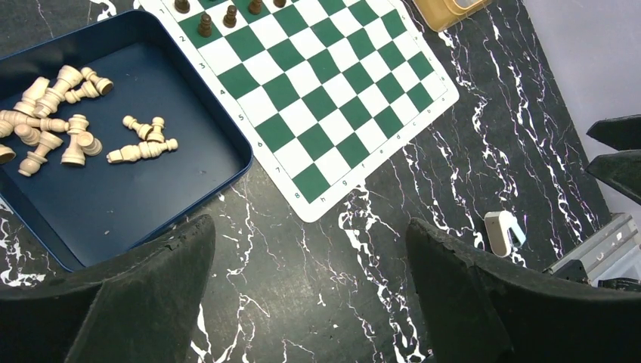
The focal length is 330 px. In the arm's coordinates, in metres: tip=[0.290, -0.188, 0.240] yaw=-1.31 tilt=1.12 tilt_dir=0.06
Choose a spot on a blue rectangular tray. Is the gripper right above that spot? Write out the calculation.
Blue rectangular tray: at (97, 208)
Where the gripper would land: (231, 239)
Error right in the picture ≈ -0.129 m
Error up in the picture ≈ 0.027 m
Picture right, in the arm's axes = (cos(yaw), sin(yaw)) = (cos(-1.31), sin(-1.31)) = (0.258, -0.966)
Picture up, in the arm's axes = (-sin(yaw), cos(yaw)) = (0.966, 0.258)
Move = error right × picture right + error up × picture up = -0.129 × (0.258, -0.966) + 0.027 × (0.966, 0.258) = (-0.007, 0.132) m
Target = tip + move = (0.290, -0.188) + (-0.007, 0.132) = (0.283, -0.056) m
Length of the move = √((-0.007)² + 0.132²) = 0.132 m
Lined up (within 0.02 m)? 0.132 ≥ 0.02, so no
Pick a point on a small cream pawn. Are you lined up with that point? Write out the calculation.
Small cream pawn: at (143, 128)
Where the gripper would land: (231, 239)
Error right in the picture ≈ -0.096 m
Error up in the picture ≈ 0.106 m
Picture right, in the arm's axes = (cos(yaw), sin(yaw)) = (cos(-1.31), sin(-1.31)) = (0.258, -0.966)
Picture up, in the arm's axes = (-sin(yaw), cos(yaw)) = (0.966, 0.258)
Move = error right × picture right + error up × picture up = -0.096 × (0.258, -0.966) + 0.106 × (0.966, 0.258) = (0.078, 0.120) m
Target = tip + move = (0.290, -0.188) + (0.078, 0.120) = (0.368, -0.068) m
Length of the move = √(0.078² + 0.120²) = 0.143 m
Lined up (within 0.02 m)? 0.143 ≥ 0.02, so no
